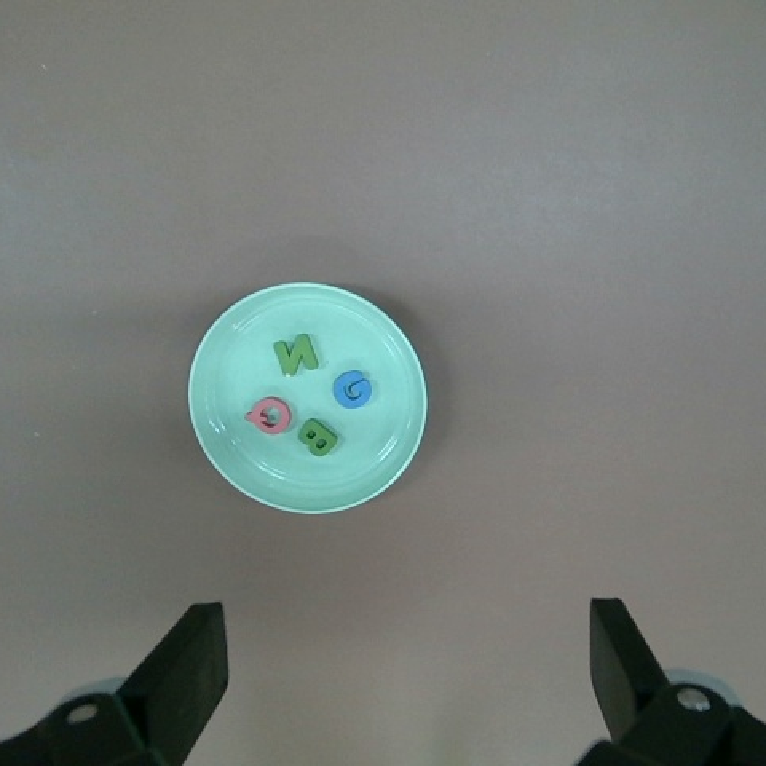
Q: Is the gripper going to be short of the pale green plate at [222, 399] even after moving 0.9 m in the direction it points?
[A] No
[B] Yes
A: A
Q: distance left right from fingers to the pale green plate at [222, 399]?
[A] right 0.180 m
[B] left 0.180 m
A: B
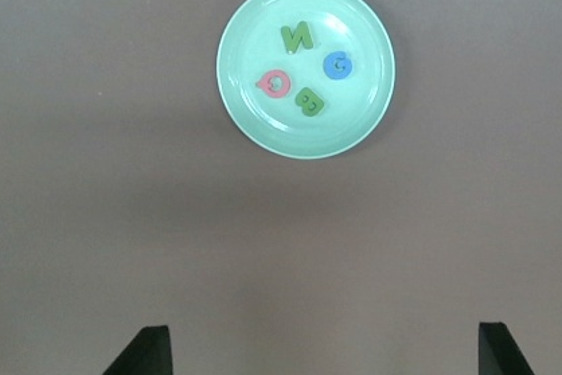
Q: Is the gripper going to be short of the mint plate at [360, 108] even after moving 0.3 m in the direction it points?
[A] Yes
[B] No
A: A
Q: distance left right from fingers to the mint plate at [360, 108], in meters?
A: Right 0.017 m.
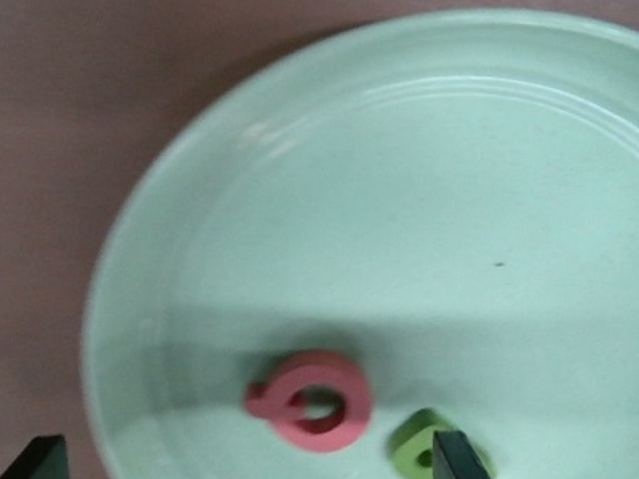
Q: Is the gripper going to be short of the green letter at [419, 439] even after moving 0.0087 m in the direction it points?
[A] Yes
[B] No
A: A
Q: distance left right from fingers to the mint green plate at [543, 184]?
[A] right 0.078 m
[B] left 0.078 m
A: A
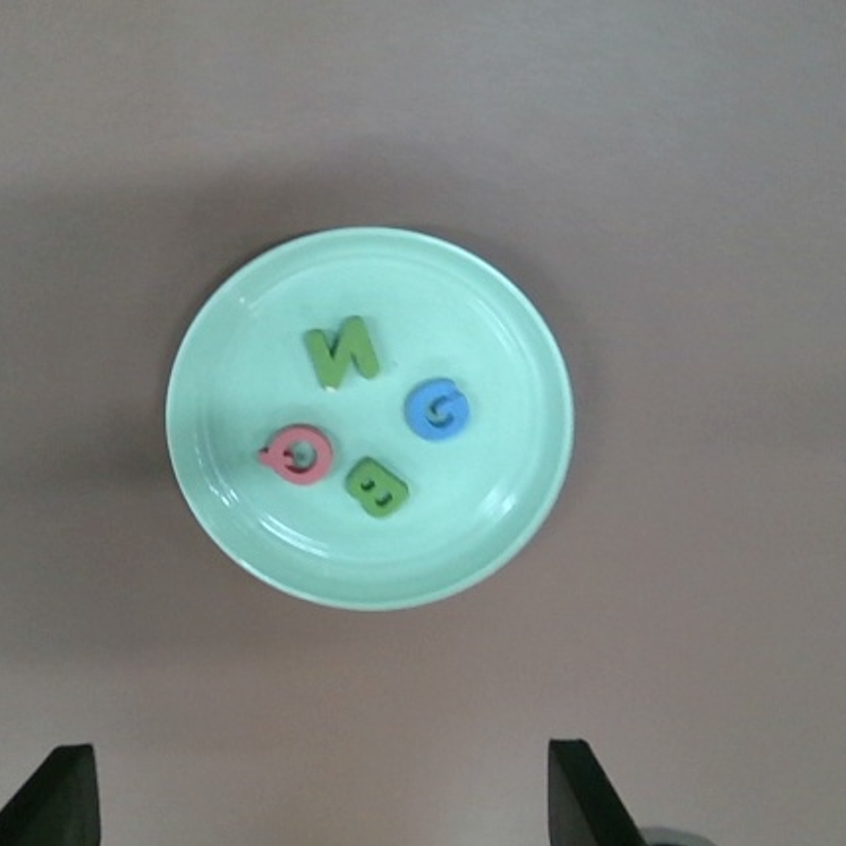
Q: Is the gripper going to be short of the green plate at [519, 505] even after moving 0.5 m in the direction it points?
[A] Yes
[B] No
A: B
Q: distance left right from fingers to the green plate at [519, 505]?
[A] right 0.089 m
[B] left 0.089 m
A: A
